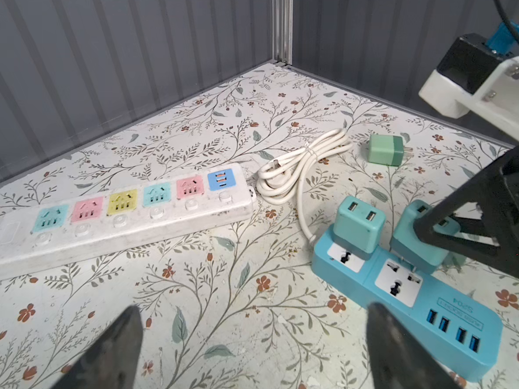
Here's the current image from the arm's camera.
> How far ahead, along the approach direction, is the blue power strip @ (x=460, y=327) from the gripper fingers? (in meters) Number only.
0.094
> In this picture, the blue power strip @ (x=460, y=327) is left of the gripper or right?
right
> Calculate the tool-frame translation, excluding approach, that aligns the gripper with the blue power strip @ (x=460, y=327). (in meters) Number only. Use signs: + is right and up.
(0.173, -0.142)
